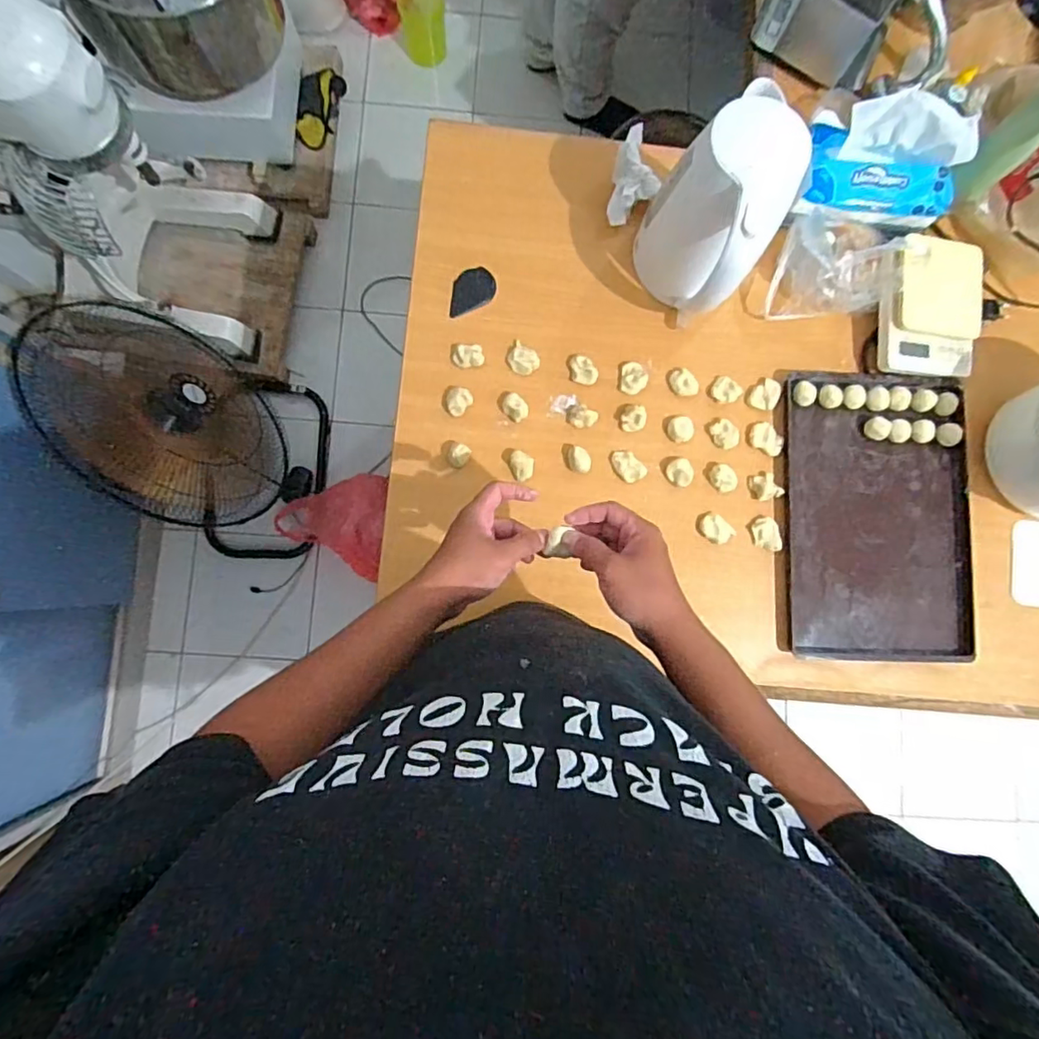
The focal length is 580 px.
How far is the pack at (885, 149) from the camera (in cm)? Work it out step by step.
Endpoints: (811, 152), (977, 152)
Real span ~ 20.7 cm
Span in pixels = 977 - 811 = 166 px
Depth = focal length * real span / span in pixels = 580 * 20.7 / 166 = 72.3 cm
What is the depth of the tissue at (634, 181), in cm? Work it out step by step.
Endpoints: (641, 122), (621, 226)
Real span ~ 13.9 cm
Span in pixels = sqrt((641 - 621)**2 + (226 - 122)**2) = 106 px
Depth = focal length * real span / span in pixels = 580 * 13.9 / 106 = 76.1 cm
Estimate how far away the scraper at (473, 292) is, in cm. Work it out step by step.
Endpoints: (488, 270), (451, 318)
Real span ~ 8.1 cm
Span in pixels = sqrt((488 - 451)**2 + (318 - 270)**2) = 61 px
Depth = focal length * real span / span in pixels = 580 * 8.1 / 61 = 77.0 cm
